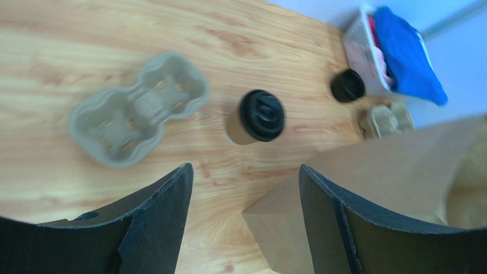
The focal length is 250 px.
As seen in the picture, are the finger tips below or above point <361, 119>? below
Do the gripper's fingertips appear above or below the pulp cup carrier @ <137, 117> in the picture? below
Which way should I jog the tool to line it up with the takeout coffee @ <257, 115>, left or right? right
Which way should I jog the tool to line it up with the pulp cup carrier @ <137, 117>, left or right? left
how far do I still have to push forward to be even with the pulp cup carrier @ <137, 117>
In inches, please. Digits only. 7.0
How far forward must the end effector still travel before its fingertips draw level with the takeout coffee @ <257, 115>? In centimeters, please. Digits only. 19.4
